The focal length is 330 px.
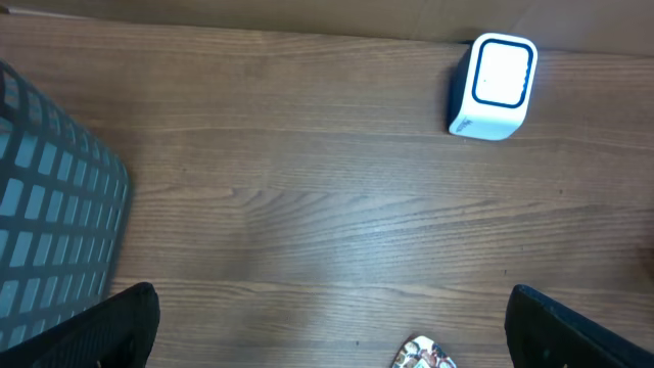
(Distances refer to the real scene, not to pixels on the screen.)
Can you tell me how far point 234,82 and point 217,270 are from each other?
0.273 m

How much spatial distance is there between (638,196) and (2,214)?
73.8 centimetres

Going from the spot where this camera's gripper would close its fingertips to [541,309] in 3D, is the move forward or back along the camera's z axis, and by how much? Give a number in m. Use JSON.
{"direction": "back", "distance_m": 0.020}

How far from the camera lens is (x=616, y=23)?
0.479 metres

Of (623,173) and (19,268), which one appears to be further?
(623,173)

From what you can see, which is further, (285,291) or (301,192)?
(301,192)

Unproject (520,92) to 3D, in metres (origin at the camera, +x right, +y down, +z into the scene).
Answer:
(0.255, -0.123, 0.439)

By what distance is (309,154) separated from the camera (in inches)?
18.80

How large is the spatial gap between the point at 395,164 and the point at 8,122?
0.407 meters

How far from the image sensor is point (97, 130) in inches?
18.39

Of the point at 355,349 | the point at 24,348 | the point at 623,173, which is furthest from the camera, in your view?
the point at 623,173

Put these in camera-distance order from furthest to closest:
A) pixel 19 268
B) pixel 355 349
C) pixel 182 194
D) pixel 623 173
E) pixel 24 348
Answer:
pixel 623 173
pixel 182 194
pixel 355 349
pixel 19 268
pixel 24 348

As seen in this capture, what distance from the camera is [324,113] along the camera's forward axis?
0.493 meters

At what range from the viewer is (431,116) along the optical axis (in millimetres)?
502

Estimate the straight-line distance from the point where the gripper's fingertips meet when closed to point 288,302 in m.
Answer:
0.361

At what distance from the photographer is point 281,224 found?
453mm

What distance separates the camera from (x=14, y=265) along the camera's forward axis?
0.243 meters

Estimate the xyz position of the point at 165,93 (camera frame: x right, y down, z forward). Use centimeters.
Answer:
(-24.1, -13.5, 48.5)

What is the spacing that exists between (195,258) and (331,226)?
7.29 inches

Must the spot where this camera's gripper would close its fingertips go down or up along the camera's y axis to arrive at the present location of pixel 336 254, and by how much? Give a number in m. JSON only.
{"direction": "down", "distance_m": 0.059}

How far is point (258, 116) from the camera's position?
0.486 m

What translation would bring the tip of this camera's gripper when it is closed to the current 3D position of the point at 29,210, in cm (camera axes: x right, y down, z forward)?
(-22.8, -1.5, 15.5)

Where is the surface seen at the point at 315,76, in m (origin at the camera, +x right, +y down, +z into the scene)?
(-0.021, -0.166, 0.505)

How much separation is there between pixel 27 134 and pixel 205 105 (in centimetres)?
25.9

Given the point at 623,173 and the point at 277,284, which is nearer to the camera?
the point at 277,284

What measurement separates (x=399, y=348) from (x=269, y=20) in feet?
1.642

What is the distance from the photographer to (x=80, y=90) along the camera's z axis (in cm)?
47.9
